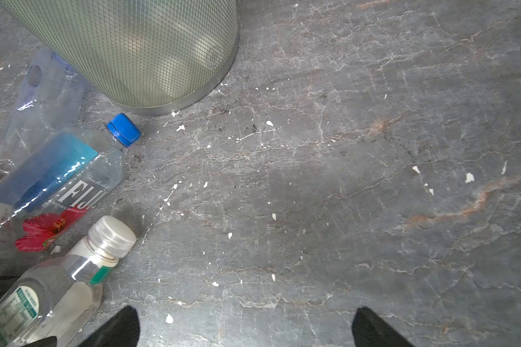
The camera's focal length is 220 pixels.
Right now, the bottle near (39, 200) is twenty-three centimetres from the gripper tips.
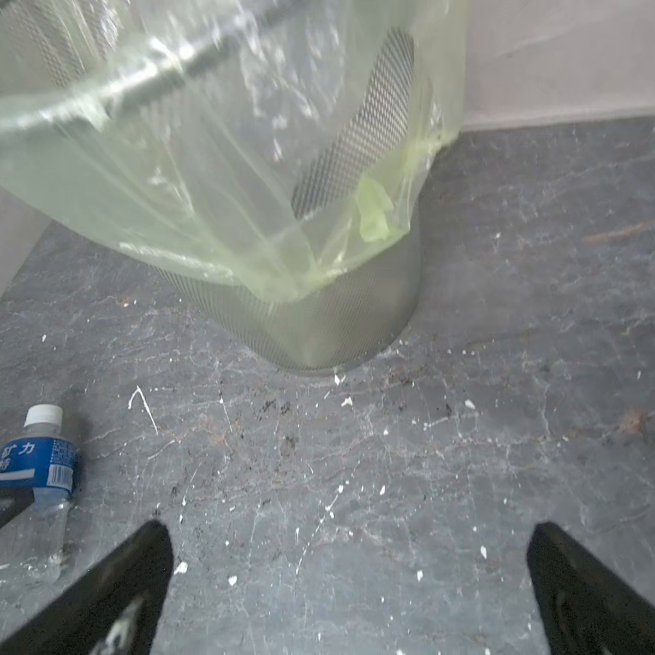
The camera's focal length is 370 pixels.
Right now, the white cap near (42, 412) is forty-four centimetres from the gripper tips.
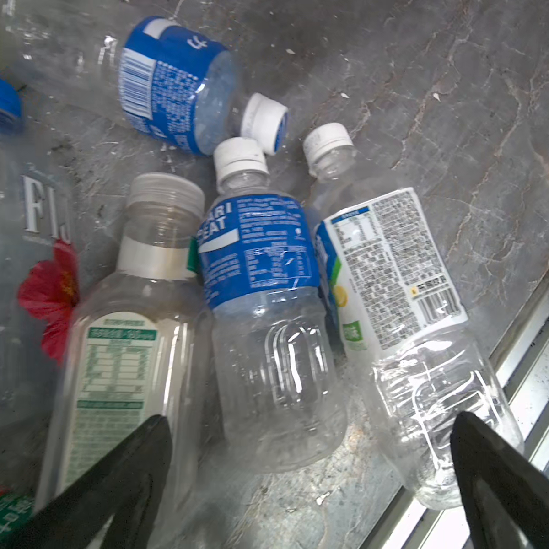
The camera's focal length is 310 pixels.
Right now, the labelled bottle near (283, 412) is five centimetres from the gripper tips.
